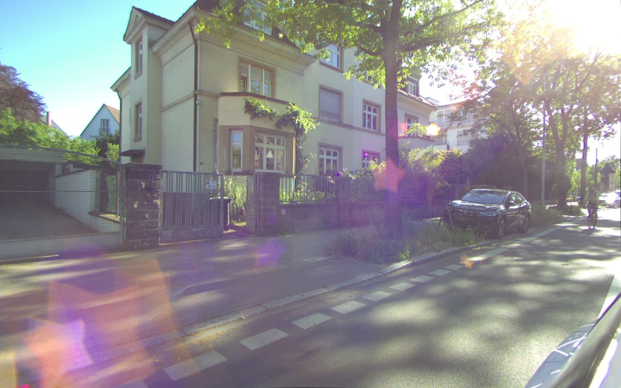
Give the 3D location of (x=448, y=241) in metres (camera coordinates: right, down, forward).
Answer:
(3.84, 1.34, 8.69)

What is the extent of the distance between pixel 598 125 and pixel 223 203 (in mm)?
40125

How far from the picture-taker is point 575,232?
1196cm

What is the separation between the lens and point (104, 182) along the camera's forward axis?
969cm

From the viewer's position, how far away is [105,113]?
5303cm

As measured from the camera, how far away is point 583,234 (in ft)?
37.4

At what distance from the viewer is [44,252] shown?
6028 mm

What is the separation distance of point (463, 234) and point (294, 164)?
845 centimetres

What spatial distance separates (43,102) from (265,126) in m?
41.5

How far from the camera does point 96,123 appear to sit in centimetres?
5311

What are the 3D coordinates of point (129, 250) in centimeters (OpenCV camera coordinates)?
(-375, 122, 682)

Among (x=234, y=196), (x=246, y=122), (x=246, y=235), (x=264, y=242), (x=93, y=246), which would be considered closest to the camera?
(x=93, y=246)

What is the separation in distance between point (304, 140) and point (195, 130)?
596cm

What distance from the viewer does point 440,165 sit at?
20661 mm

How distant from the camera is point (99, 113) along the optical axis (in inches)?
2090

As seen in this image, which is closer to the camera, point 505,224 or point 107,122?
point 505,224

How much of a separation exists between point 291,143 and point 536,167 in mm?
23189

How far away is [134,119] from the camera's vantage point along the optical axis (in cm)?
1733

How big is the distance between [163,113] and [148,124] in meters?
0.86

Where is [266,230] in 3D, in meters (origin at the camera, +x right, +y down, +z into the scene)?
(-1.17, 1.12, 9.26)

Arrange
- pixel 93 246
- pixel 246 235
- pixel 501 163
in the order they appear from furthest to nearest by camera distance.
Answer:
pixel 501 163 → pixel 246 235 → pixel 93 246

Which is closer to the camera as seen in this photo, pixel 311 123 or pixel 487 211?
pixel 487 211

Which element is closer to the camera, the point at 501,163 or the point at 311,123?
the point at 311,123
